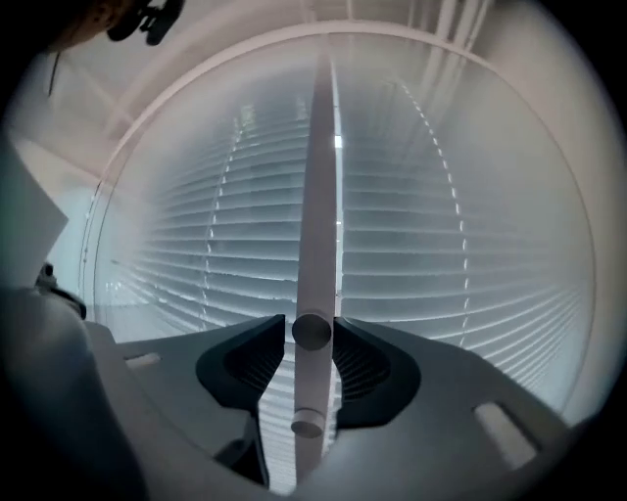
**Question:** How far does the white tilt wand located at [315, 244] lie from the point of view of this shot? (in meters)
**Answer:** About 0.111m.

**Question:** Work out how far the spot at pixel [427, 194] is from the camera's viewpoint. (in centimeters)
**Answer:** About 16.6cm.

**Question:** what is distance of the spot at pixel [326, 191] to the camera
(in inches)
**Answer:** About 4.6in.

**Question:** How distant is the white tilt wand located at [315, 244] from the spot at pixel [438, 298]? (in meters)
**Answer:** About 0.169m.

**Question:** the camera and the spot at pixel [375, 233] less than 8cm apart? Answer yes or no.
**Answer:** No.

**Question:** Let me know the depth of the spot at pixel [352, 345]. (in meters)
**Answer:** About 0.072m.

